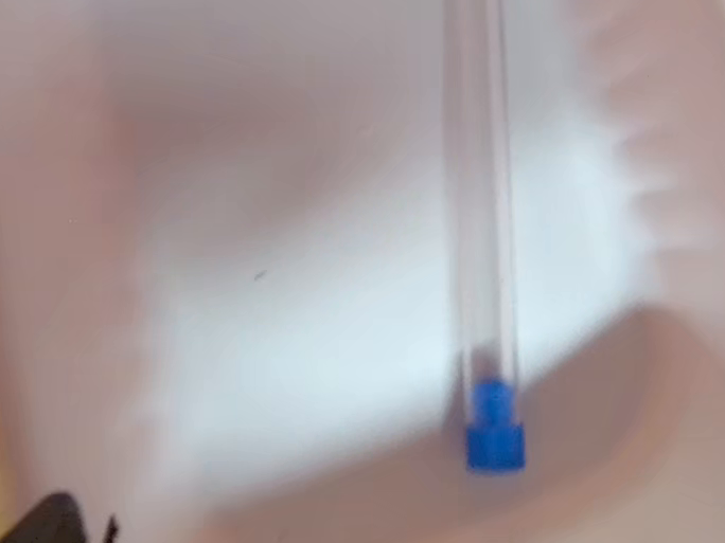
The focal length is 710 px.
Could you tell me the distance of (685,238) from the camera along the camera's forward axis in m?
0.18

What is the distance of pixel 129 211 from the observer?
0.652 ft

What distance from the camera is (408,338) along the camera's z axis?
20.3 cm

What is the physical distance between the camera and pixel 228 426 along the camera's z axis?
0.657 feet

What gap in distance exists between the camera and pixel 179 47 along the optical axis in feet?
0.65

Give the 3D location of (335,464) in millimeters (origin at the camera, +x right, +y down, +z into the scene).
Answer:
(-6, 45, 202)

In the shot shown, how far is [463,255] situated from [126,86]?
104 millimetres

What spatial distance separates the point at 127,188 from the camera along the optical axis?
19.9 cm

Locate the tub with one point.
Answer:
(7, 60)

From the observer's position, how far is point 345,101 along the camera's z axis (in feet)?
0.66

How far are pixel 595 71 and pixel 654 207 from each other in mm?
40

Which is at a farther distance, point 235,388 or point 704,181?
point 235,388

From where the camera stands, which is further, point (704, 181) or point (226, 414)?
point (226, 414)

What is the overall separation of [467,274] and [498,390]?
3.0cm

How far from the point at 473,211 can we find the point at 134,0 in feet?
0.36

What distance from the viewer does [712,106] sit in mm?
154

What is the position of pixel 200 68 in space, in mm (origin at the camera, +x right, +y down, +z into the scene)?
(-45, -54, 198)
